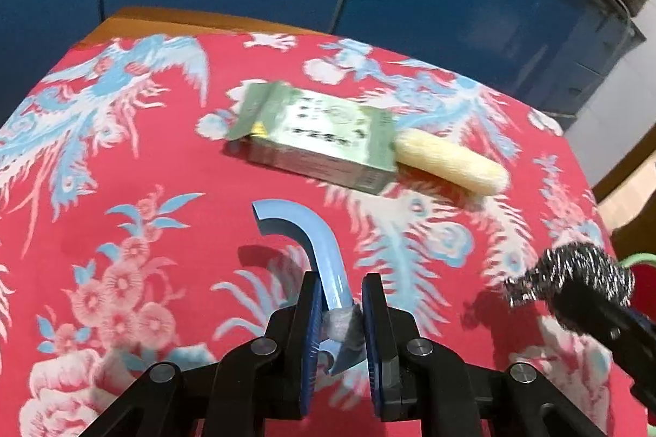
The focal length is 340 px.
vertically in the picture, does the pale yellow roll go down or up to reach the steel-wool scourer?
Down.
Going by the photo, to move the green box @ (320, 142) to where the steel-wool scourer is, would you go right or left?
Right.
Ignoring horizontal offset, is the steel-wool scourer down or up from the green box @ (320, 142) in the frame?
Down.
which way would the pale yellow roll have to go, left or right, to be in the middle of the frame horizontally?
Left.
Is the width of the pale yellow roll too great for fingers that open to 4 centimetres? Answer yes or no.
No.
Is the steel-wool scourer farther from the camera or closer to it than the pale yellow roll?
Closer.
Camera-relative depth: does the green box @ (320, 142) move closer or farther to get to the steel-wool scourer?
Closer.
